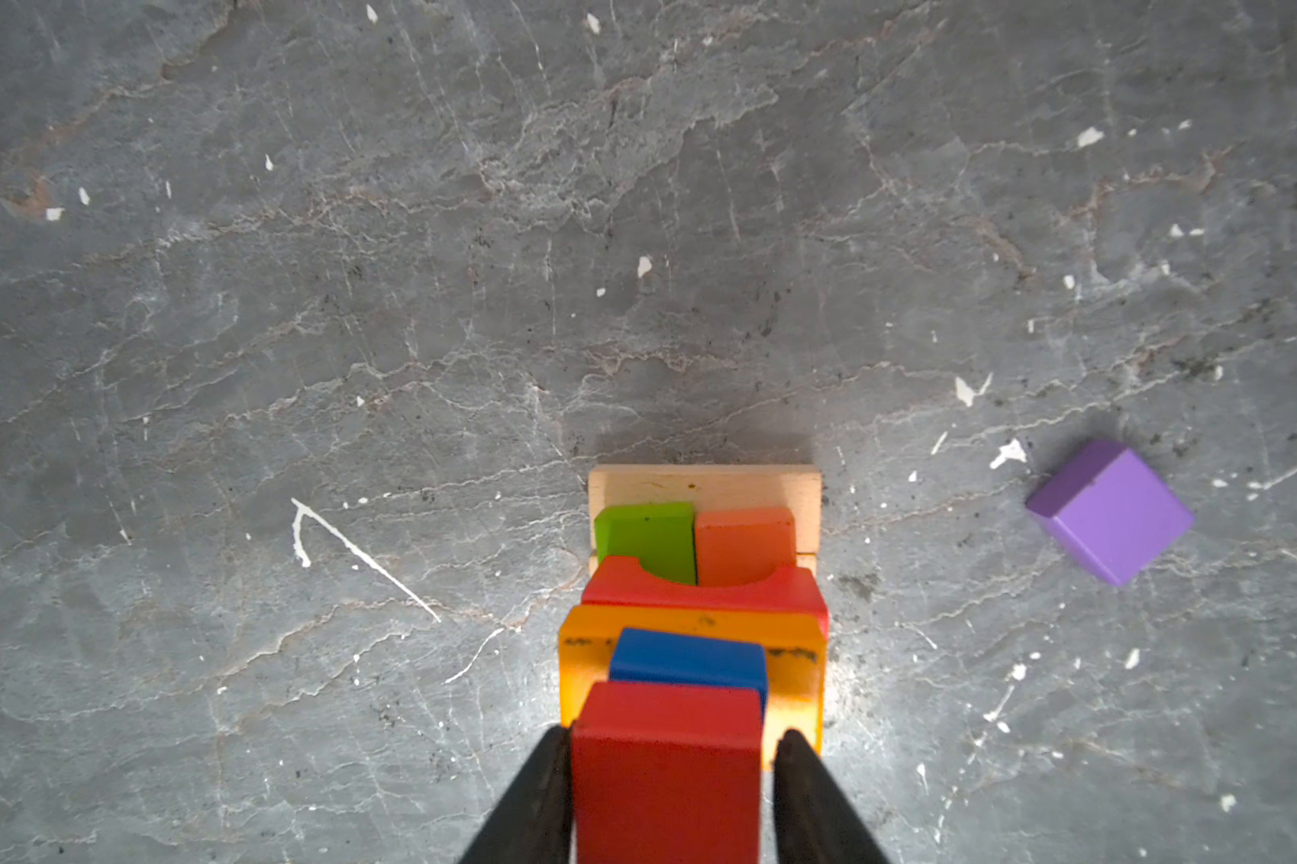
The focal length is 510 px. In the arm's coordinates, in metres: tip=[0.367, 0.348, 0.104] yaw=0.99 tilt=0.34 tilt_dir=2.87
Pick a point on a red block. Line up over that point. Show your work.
Red block: at (666, 791)
Going straight down, the gripper lands at: (670, 750)
Gap right in the image ≈ 0.001 m
Gap up in the image ≈ 0.003 m
Image right, in the arm's axes = (cos(yaw), sin(yaw)) = (cos(0.99), sin(0.99)) = (0.549, 0.836)
Image up, in the arm's axes = (-sin(yaw), cos(yaw)) = (-0.836, 0.549)
Move = gap right × image right + gap up × image up = 0.001 × (0.549, 0.836) + 0.003 × (-0.836, 0.549) = (-0.002, 0.002) m
Goal = tip + move = (0.367, 0.348) + (-0.002, 0.002) = (0.365, 0.350) m
Length of the move = √((-0.002)² + 0.002²) = 0.003 m
Already lined up (within 0.02 m)? 0.003 < 0.02, so yes
